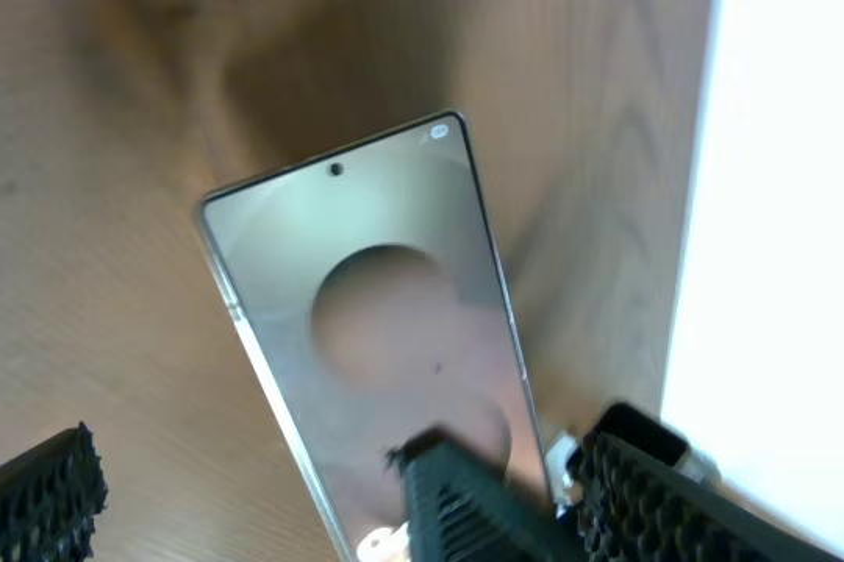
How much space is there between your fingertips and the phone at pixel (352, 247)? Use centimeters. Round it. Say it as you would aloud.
six centimetres

